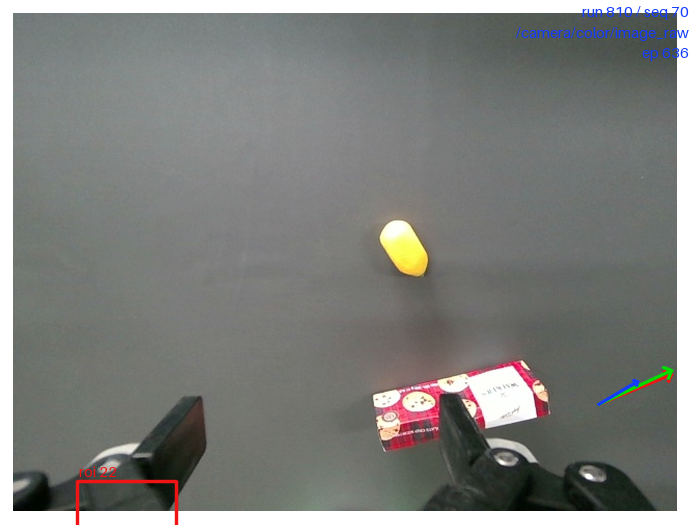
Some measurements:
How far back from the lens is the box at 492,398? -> It's 55.8 cm away.
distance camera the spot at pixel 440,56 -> That's 52.4 cm.
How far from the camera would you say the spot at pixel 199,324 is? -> Estimated at 60.4 cm.
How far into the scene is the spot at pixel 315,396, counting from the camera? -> Somewhere near 62.9 cm.
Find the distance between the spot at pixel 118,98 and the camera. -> It's roughly 53.5 cm from the lens.
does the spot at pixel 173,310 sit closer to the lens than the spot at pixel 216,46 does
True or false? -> False
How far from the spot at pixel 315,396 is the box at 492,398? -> Just about 26.3 cm.
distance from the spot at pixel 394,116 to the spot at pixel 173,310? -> Straight line: 42.3 cm.
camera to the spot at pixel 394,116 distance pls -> Close to 54.1 cm.
